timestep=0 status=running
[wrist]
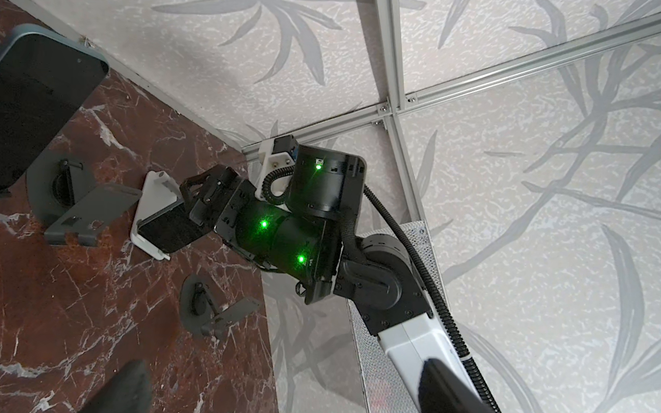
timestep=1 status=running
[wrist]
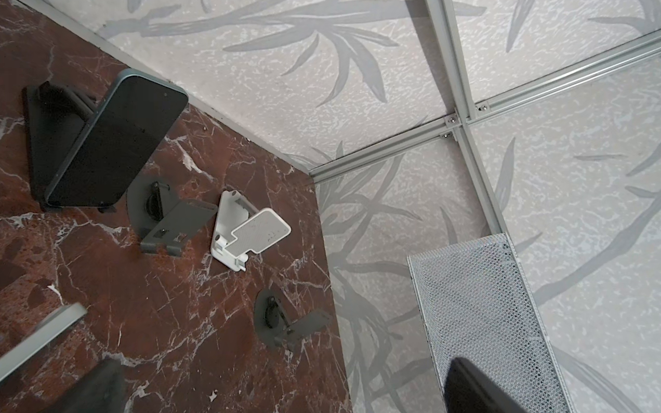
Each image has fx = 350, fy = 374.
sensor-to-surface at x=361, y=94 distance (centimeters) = 69.6
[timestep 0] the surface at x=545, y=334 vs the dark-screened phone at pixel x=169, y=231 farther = surface at x=545, y=334
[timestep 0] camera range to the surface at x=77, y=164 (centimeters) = 34.6
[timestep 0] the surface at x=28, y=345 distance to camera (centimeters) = 28.5
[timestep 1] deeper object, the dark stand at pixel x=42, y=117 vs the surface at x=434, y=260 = surface at x=434, y=260
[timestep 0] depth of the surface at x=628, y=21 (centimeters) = 73.7
